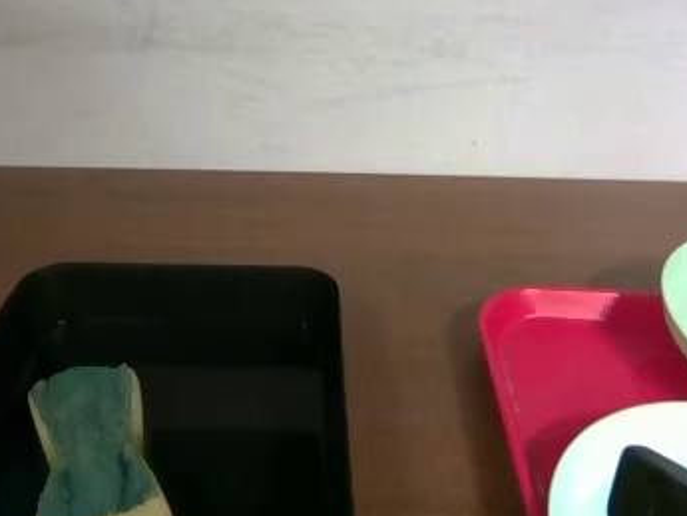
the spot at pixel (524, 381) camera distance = 0.377 m
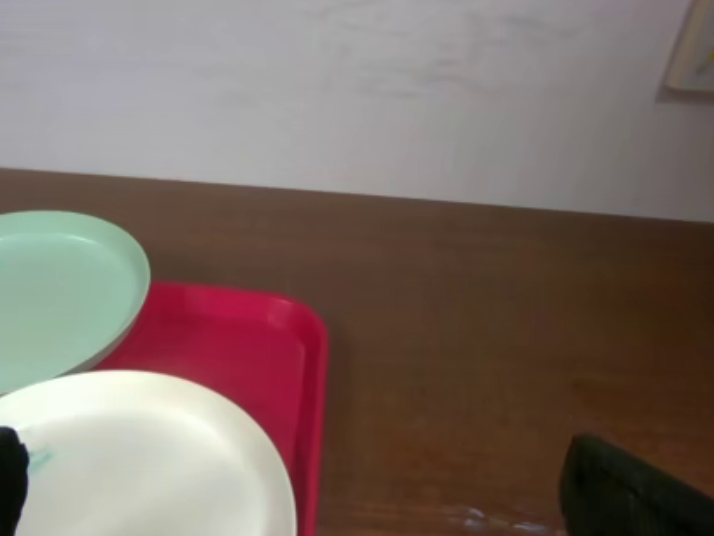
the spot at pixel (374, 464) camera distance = 0.308 m
